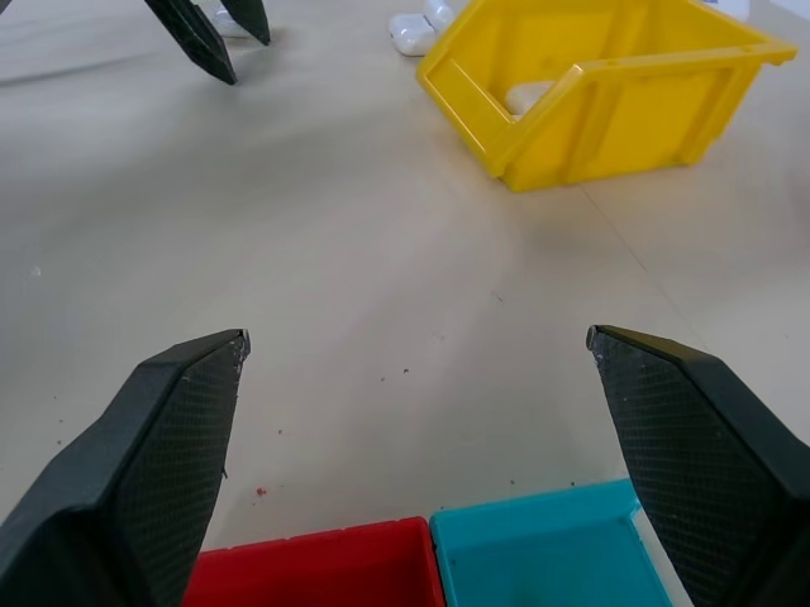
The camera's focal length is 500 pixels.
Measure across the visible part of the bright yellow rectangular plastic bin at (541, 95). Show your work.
Actual size ≈ 17.9 cm
Opposite edges: (432, 95), (743, 95)
Apparent size = 743 - 432 = 311 px
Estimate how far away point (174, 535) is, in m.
0.067
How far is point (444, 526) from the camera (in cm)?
13.9
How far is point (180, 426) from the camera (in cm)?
7.0
